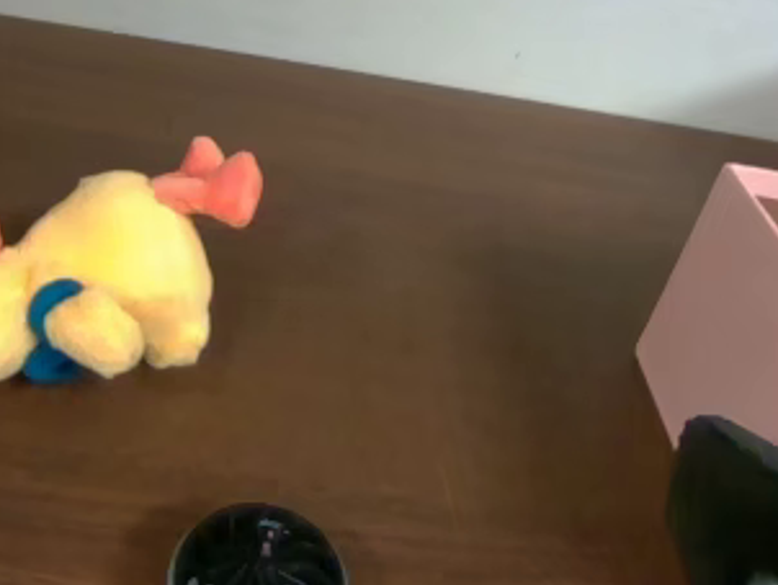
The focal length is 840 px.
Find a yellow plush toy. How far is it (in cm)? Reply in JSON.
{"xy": [52, 307], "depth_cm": 29.2}
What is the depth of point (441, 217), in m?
0.465
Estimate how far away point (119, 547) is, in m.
0.264
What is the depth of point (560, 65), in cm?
61.8
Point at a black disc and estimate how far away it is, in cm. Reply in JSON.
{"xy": [258, 578], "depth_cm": 23.1}
